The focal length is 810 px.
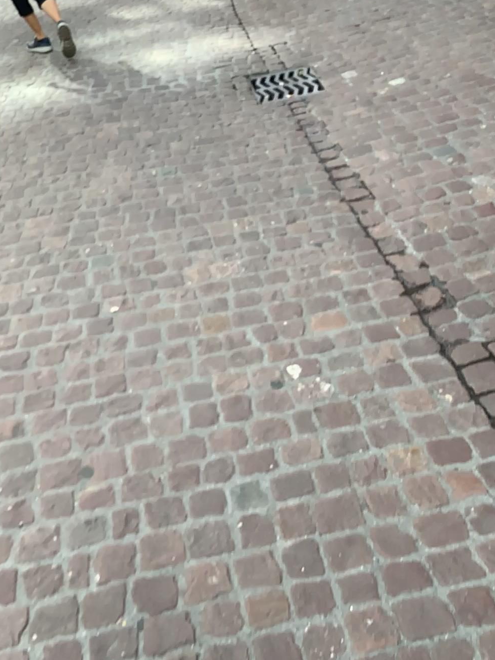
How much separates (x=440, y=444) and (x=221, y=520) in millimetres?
570

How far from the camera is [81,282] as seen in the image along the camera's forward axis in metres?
2.85

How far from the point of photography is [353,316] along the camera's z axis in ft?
8.20

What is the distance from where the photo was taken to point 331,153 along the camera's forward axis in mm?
3532

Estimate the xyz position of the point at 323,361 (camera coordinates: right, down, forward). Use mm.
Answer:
(219, 90, 2332)

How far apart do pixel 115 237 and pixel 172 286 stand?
0.47m

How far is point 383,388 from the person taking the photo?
7.24 ft

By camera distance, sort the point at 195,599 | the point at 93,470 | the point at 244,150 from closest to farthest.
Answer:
the point at 195,599 → the point at 93,470 → the point at 244,150

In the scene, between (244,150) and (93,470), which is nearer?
(93,470)

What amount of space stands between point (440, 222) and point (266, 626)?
1.71m

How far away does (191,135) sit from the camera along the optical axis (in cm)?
391

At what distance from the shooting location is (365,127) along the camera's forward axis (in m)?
3.71

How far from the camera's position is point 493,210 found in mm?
2877

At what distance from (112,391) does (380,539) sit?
0.91m

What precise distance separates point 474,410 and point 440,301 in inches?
20.0

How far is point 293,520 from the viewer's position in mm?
1873

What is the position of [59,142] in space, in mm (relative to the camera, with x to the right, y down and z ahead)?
(-947, -942, 4022)

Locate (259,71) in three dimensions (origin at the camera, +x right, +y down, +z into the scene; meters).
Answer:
(0.07, -1.50, 4.61)

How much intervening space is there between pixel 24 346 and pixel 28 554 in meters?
0.85

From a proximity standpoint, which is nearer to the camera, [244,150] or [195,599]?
[195,599]

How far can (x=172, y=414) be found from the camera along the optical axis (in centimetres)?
222

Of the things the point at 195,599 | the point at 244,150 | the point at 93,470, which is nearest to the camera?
the point at 195,599

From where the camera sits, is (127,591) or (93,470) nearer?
(127,591)
